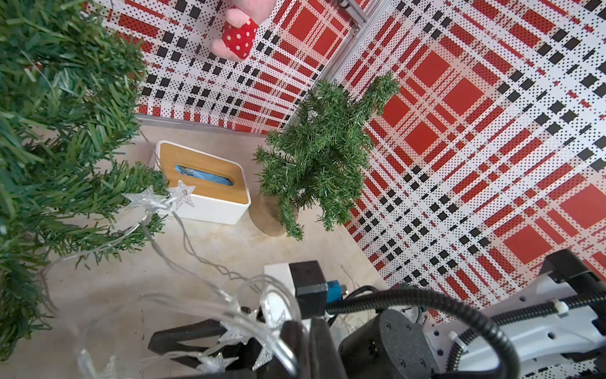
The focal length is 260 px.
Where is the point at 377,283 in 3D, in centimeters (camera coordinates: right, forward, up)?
(21.5, 74.7, -25.2)

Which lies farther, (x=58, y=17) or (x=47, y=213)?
(x=47, y=213)

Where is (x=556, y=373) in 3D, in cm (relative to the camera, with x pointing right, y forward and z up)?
(61.6, 63.5, -41.8)

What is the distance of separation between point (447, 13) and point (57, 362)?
1.00 metres

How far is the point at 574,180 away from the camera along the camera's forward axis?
591 mm

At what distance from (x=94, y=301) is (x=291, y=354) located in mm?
369

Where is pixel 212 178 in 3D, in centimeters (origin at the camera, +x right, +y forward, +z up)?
(-17.8, 51.5, 2.0)

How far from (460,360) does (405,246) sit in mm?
567

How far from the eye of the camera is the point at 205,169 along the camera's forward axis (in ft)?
1.70

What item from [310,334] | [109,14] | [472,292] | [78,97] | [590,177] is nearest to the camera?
[310,334]

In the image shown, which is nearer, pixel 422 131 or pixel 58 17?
pixel 58 17

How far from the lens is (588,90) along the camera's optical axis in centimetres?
56.7

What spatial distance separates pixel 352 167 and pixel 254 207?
238mm

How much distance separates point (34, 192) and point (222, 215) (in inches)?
13.64

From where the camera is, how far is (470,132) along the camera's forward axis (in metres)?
0.70

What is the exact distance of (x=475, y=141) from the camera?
690mm

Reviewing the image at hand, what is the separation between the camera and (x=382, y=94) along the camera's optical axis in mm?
459

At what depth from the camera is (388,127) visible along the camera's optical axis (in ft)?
2.68

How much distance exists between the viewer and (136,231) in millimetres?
261

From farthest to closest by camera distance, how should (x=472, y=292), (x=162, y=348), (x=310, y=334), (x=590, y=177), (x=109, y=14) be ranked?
(x=472, y=292) → (x=590, y=177) → (x=109, y=14) → (x=162, y=348) → (x=310, y=334)

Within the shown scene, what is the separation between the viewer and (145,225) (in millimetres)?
275

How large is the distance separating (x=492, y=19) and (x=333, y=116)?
0.53m

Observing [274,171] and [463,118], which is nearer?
[274,171]
